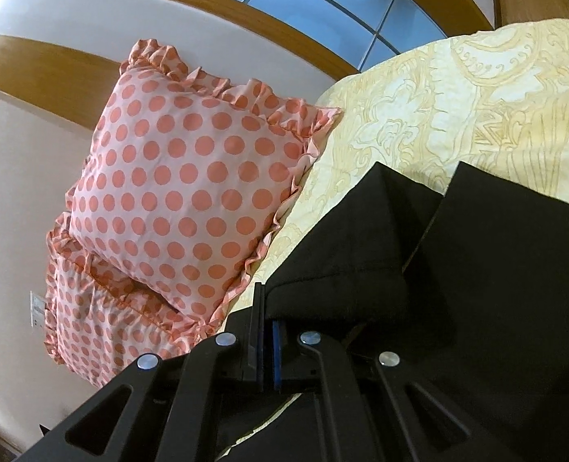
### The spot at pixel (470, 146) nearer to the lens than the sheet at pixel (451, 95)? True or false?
true

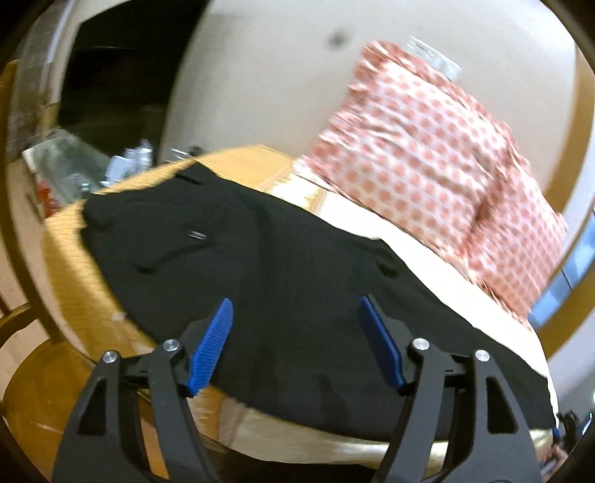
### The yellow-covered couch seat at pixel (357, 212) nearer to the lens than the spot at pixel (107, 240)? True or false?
false

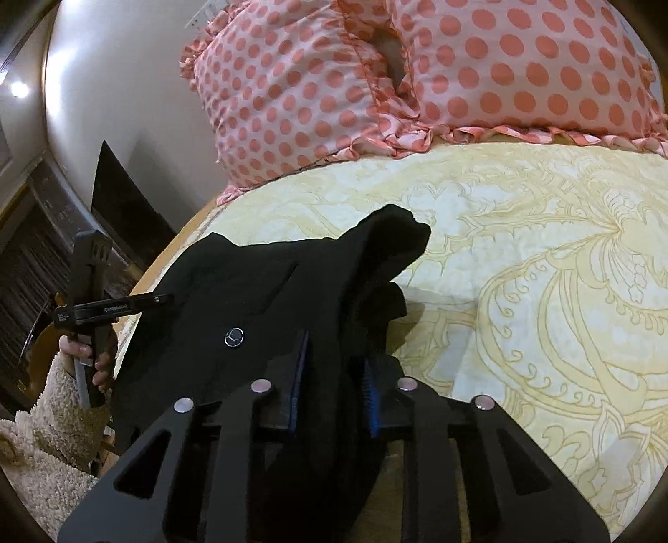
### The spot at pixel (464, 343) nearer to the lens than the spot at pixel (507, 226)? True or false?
true

